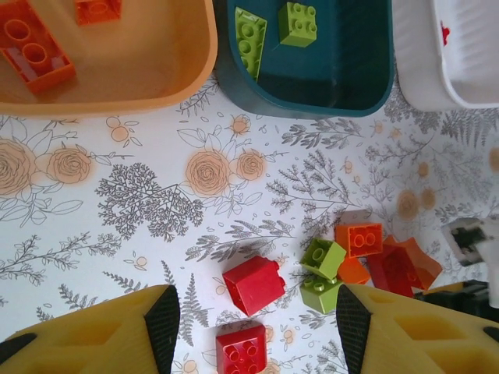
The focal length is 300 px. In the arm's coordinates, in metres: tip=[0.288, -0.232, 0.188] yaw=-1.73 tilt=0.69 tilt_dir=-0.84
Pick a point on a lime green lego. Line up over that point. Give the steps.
Lime green lego: pixel (297, 17)
Going straight down, the gripper lands at: (159, 243)
Error right in the image ≈ 0.121 m
Error up in the image ≈ 0.208 m
Image right, in the arm's axes = (cos(yaw), sin(yaw)) = (cos(-1.73), sin(-1.73)) = (-0.159, -0.987)
Image up, in the arm's axes = (-sin(yaw), cos(yaw)) = (0.987, -0.159)
Move = error right * image right + error up * image up = 0.121 * (-0.159, -0.987) + 0.208 * (0.987, -0.159) = (0.186, -0.152) m
Target = tip + move = (0.288, -0.232) + (0.186, -0.152) = (0.474, -0.384) m
Length of the move = sqrt(0.186^2 + (-0.152)^2) = 0.240 m
Already lined up (within 0.02 m)? 0.240 >= 0.02, so no
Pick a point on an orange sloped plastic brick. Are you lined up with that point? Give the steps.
Orange sloped plastic brick: pixel (361, 241)
Going straight down, the gripper lands at: (159, 243)
Error right in the image ≈ 0.199 m
Error up in the image ≈ -0.009 m
Image right, in the arm's axes = (cos(yaw), sin(yaw)) = (cos(-1.73), sin(-1.73)) = (-0.159, -0.987)
Image up, in the arm's axes = (-sin(yaw), cos(yaw)) = (0.987, -0.159)
Move = error right * image right + error up * image up = 0.199 * (-0.159, -0.987) + (-0.009) * (0.987, -0.159) = (-0.041, -0.195) m
Target = tip + move = (0.288, -0.232) + (-0.041, -0.195) = (0.247, -0.427) m
Length of the move = sqrt((-0.041)^2 + (-0.195)^2) = 0.199 m
Lined up (within 0.02 m)? 0.199 >= 0.02, so no
